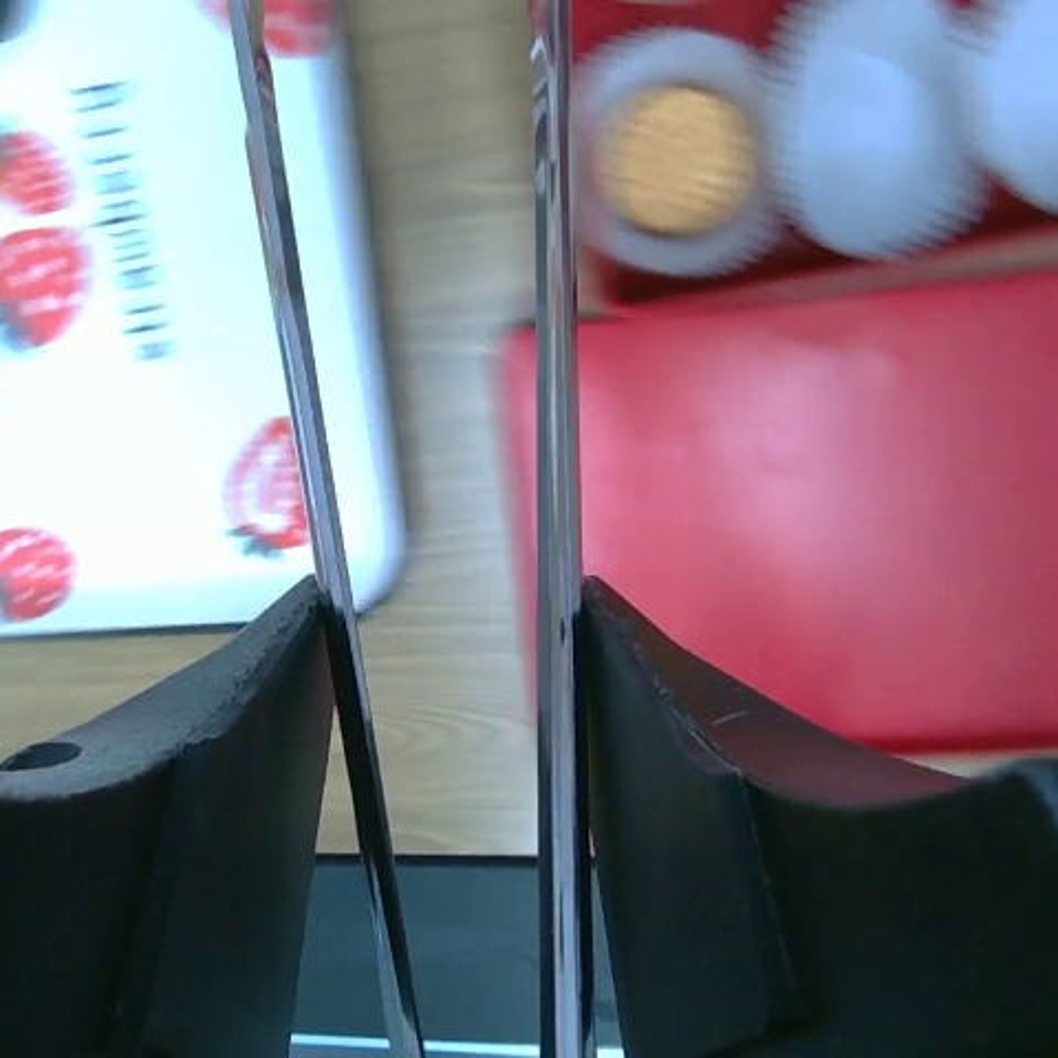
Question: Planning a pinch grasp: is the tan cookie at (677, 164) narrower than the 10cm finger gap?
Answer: yep

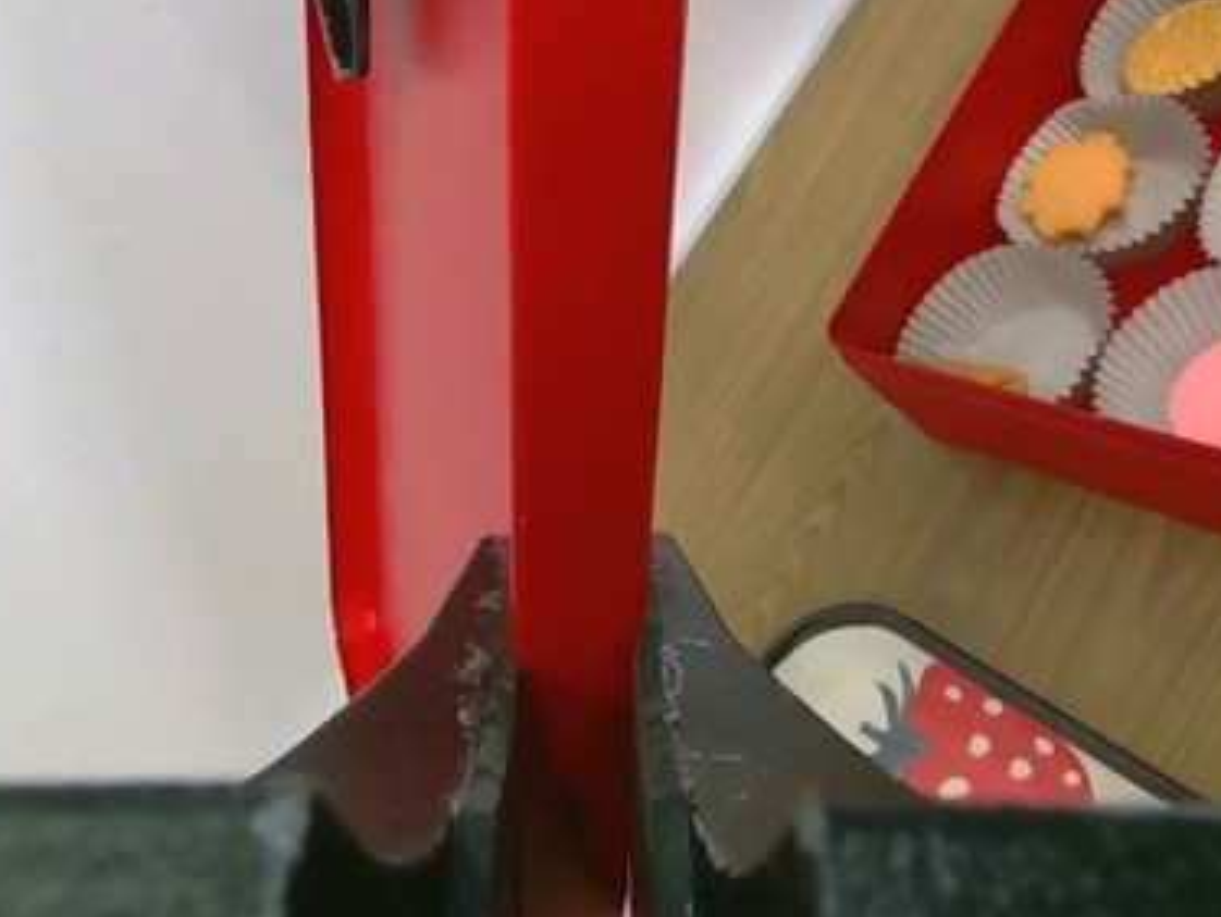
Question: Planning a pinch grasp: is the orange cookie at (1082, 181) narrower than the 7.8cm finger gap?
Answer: yep

